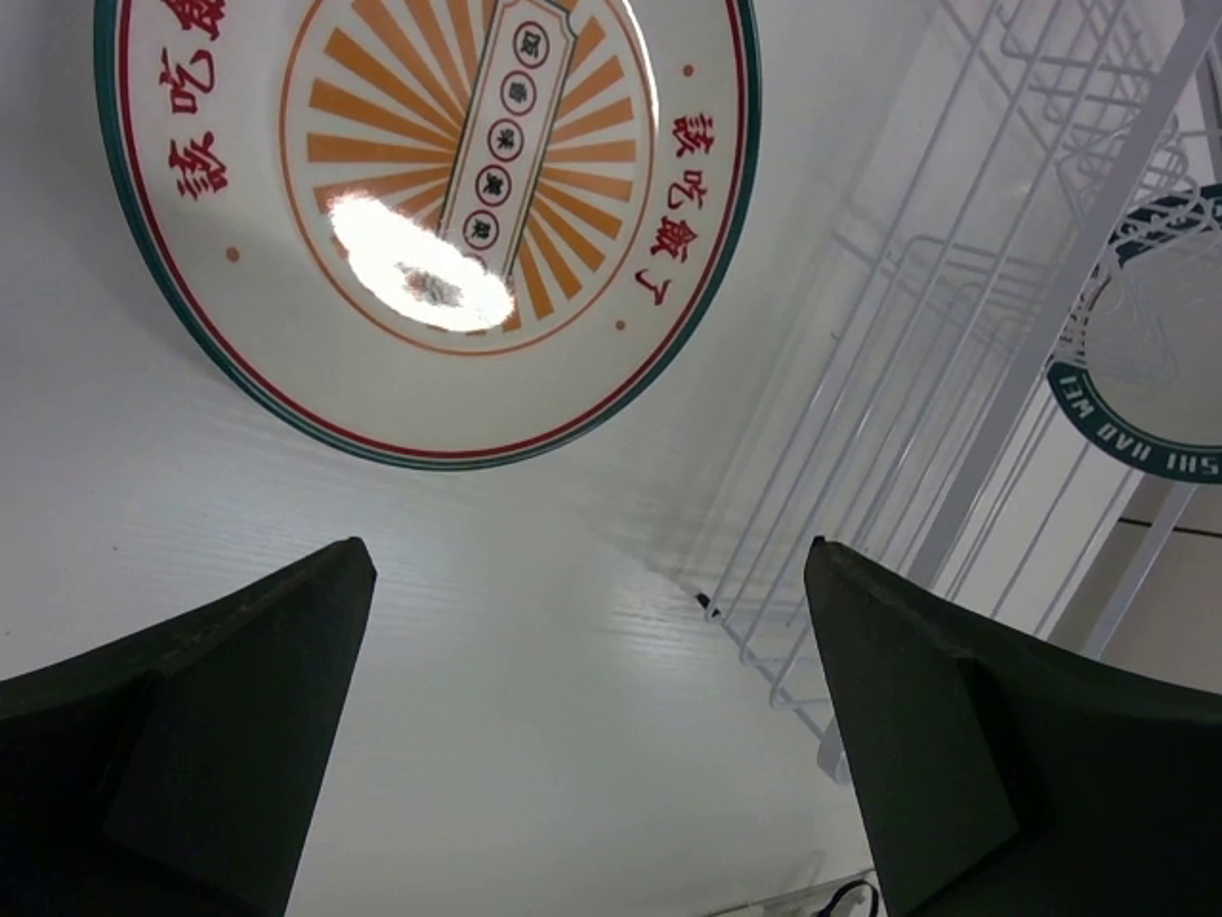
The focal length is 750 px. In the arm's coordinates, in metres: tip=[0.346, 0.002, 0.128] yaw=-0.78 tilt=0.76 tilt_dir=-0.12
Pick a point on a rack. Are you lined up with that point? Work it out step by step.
Rack: at (930, 425)
Where the gripper would land if lowered straight down: (371, 393)
Error right in the picture ~ 0.346 m
Error up in the picture ~ -0.101 m
Picture right, in the arm's axes = (cos(yaw), sin(yaw)) = (cos(-0.78), sin(-0.78)) = (0.711, -0.703)
Picture up, in the arm's axes = (-sin(yaw), cos(yaw)) = (0.703, 0.711)
Move = error right * picture right + error up * picture up = 0.346 * (0.711, -0.703) + (-0.101) * (0.703, 0.711) = (0.175, -0.315) m
Target = tip + move = (0.346, 0.002) + (0.175, -0.315) = (0.521, -0.313) m
Distance to move = sqrt(0.175**2 + (-0.315)**2) = 0.360 m
Lined up (within 0.02 m)? 0.360 >= 0.02, so no
